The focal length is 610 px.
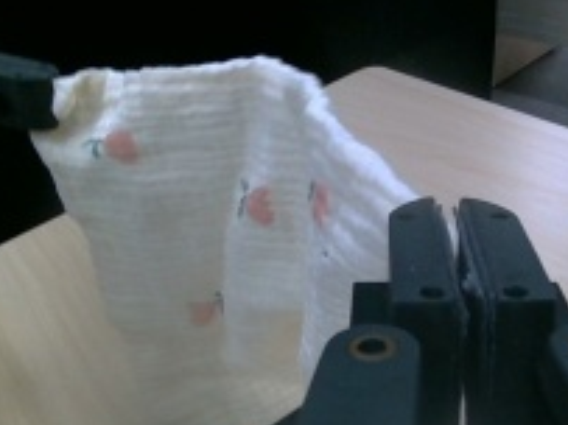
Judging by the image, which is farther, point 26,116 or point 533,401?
point 26,116

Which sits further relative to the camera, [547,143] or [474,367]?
[547,143]

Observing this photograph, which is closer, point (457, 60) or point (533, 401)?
point (533, 401)

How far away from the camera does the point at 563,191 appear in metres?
0.469

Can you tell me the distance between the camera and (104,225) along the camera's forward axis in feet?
0.921

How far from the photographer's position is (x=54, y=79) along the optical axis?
272 mm

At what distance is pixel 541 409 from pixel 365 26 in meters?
1.099

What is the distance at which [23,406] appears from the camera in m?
0.436

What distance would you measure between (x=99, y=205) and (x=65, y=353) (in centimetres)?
23.1

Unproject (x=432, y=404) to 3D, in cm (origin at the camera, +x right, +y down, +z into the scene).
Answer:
(1.9, 2.5, 7.6)

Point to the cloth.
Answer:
[208,213]

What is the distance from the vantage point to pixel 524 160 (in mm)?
515

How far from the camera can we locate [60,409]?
42.5 cm

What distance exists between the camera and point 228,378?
403 millimetres

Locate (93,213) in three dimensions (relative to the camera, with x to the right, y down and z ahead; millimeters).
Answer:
(-80, 1, 280)

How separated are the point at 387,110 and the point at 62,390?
406mm

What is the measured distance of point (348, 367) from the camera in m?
0.065

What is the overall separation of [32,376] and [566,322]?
1.476 feet
